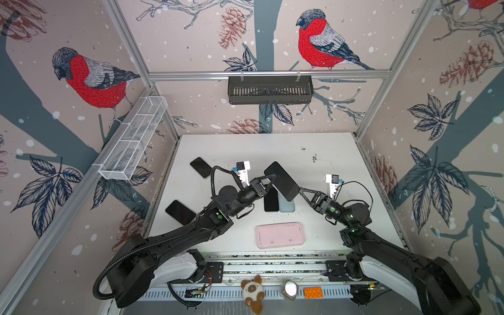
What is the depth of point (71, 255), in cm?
58.3
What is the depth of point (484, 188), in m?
0.561
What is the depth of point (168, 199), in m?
0.964
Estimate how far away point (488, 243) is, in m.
0.555
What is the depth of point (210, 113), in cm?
117.3
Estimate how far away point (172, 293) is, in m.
0.695
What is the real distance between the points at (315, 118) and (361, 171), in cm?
41.6
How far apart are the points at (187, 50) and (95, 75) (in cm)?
39.0
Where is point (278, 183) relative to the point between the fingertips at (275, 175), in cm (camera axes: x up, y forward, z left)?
-3.0, 0.5, -1.3
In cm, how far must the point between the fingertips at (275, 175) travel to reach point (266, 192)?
8.0
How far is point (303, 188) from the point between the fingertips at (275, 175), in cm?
11.5
